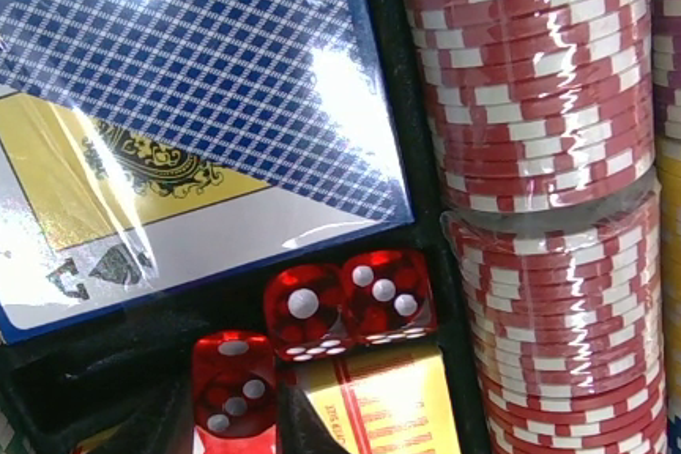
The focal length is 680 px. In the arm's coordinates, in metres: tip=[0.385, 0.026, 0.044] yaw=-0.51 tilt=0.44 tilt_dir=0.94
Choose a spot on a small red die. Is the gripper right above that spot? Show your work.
Small red die: pixel (234, 379)
Where the gripper would land: (234, 392)
Offset right in the image ~ 0.000 m
Offset up in the image ~ 0.006 m
Image right, in the arm's axes = (cos(yaw), sin(yaw)) = (cos(-0.51), sin(-0.51)) = (0.873, -0.488)
Image up, in the arm's axes = (-sin(yaw), cos(yaw)) = (0.488, 0.873)
Move = offset right * image right + offset up * image up = 0.000 * (0.873, -0.488) + 0.006 * (0.488, 0.873) = (0.003, 0.005) m
Target = tip + move = (0.385, 0.026) + (0.003, 0.005) = (0.388, 0.031) m
Length of the move = sqrt(0.003**2 + 0.005**2) = 0.006 m
Lined up (within 0.02 m)? 0.006 < 0.02, so yes
